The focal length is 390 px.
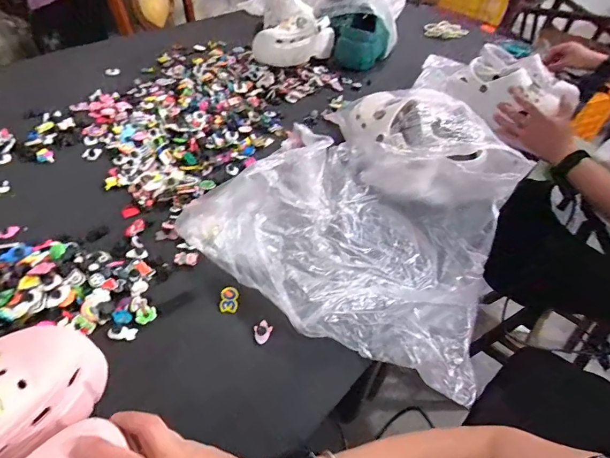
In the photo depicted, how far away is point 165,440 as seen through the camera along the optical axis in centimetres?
32.1

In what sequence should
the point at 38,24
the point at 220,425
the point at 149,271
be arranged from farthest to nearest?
the point at 38,24, the point at 149,271, the point at 220,425

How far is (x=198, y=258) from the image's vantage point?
1.740ft

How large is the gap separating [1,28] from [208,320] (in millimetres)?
1847

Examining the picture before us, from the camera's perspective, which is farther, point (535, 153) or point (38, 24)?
point (38, 24)

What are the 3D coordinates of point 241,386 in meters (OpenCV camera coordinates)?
(-0.078, 0.192, 0.478)

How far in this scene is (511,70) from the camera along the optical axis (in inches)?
33.53

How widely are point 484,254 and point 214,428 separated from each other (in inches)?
16.70

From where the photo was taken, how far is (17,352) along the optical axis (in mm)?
350

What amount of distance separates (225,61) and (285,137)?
345mm

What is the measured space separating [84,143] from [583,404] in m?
1.154

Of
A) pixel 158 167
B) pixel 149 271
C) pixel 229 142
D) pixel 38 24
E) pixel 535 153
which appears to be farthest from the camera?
pixel 38 24

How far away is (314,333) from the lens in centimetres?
46.3

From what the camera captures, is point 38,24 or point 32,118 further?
point 38,24

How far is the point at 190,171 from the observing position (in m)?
0.657

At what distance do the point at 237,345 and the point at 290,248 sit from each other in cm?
13.7

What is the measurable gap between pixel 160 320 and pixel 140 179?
25.9 centimetres

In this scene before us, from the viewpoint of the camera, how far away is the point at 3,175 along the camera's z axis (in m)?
0.616

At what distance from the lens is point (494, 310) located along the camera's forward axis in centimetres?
136.2

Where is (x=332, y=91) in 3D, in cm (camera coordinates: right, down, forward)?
(6.3, -31.6, 89.8)

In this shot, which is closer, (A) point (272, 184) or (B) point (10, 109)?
(A) point (272, 184)

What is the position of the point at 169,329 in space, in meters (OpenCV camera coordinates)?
(-0.163, 0.122, 0.472)

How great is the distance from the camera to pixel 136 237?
21.47 inches
